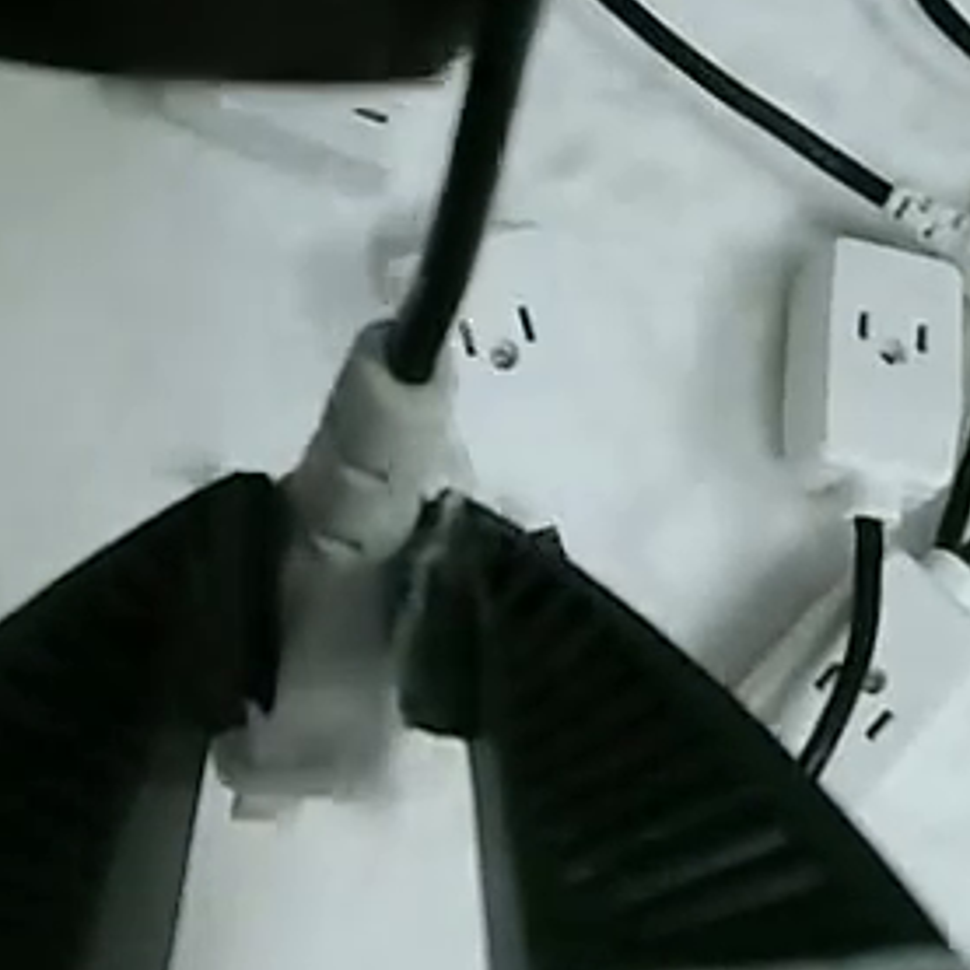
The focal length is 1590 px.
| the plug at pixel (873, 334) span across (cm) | 3 |
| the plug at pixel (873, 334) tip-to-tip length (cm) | 6 |
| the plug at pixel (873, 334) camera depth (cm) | 31 |
